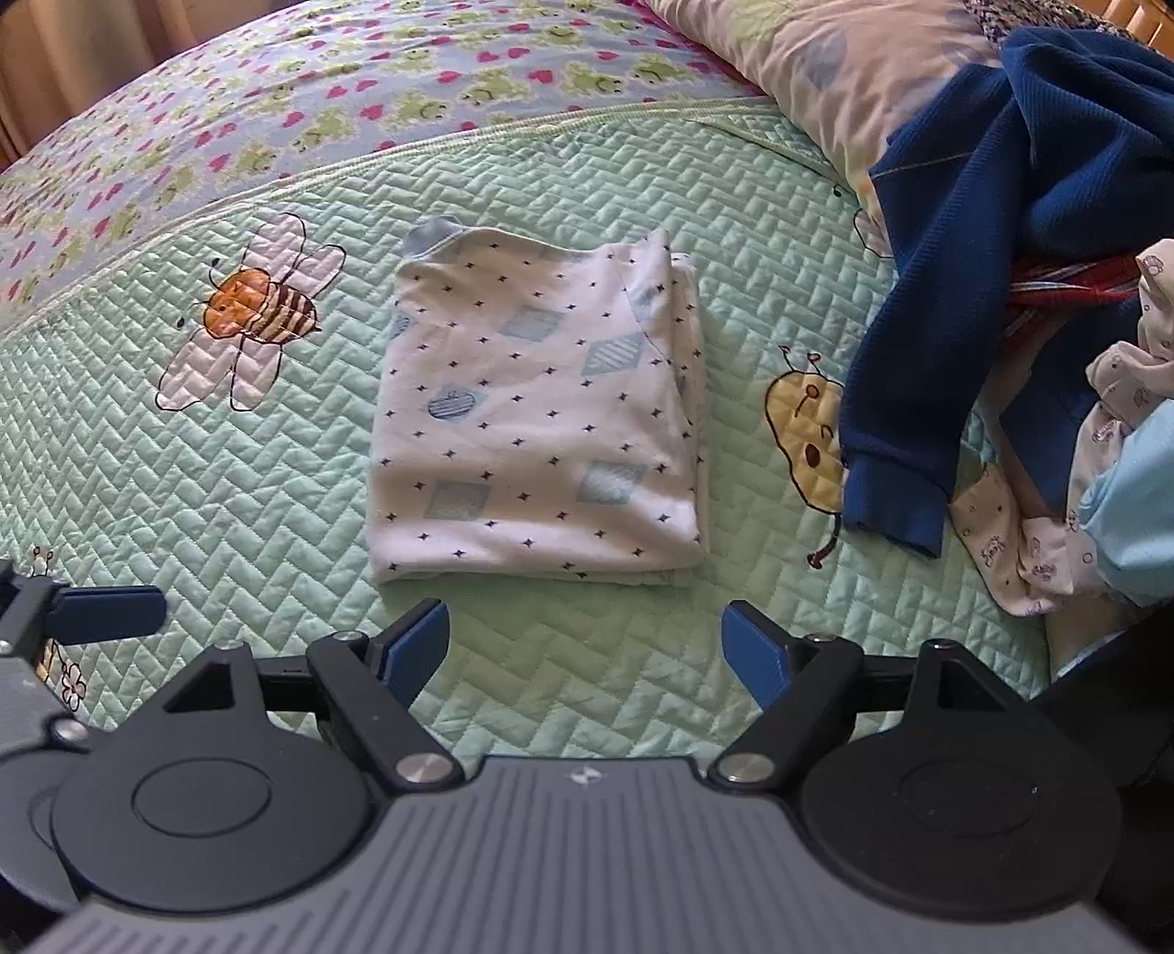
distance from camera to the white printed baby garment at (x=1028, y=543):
267 mm.
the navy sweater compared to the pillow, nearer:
The navy sweater.
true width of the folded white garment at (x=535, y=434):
175 mm.
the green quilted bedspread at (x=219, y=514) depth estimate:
279 mm.
